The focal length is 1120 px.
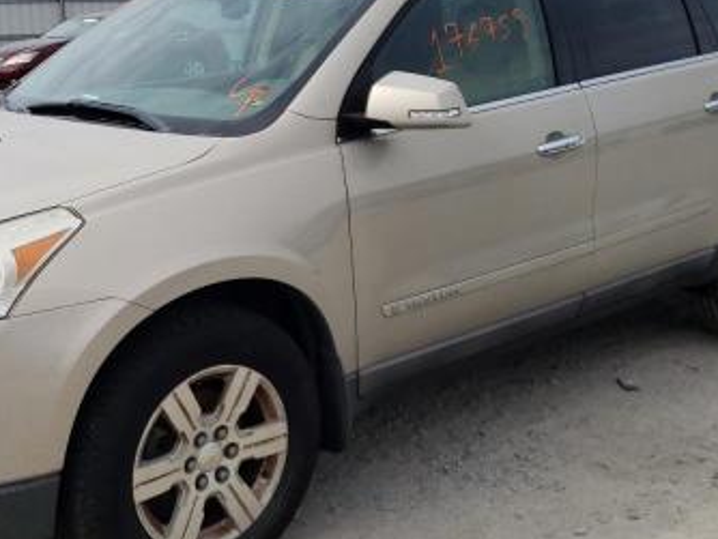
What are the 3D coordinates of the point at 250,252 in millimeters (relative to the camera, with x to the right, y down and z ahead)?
(-284, -45, 2904)

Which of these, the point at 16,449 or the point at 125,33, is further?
the point at 125,33

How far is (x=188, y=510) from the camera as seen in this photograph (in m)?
2.90

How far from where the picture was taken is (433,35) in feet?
11.5

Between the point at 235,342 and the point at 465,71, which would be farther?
the point at 465,71

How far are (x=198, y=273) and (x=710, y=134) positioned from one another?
2.42 meters

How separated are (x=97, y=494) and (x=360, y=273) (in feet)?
3.26

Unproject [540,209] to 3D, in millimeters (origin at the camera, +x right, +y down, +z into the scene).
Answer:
(599, -200, 3744)

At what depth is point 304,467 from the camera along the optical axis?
3.16 m

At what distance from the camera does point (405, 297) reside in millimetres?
3382

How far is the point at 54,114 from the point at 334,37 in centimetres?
93

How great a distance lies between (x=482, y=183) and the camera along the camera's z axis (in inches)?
139

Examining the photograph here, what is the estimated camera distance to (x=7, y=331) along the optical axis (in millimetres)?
2499

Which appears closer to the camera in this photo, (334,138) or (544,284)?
(334,138)

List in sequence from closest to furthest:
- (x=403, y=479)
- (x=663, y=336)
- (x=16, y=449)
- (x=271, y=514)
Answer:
1. (x=16, y=449)
2. (x=271, y=514)
3. (x=403, y=479)
4. (x=663, y=336)

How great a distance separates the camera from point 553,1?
12.9 ft

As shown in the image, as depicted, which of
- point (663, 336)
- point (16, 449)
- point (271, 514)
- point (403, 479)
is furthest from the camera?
point (663, 336)

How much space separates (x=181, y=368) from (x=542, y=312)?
1540mm

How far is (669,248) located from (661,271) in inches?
3.8

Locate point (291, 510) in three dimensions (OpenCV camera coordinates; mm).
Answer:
(-193, 680, 3163)

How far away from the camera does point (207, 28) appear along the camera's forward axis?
3758 mm

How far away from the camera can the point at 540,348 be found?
492 cm

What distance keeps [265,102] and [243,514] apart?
3.80 feet
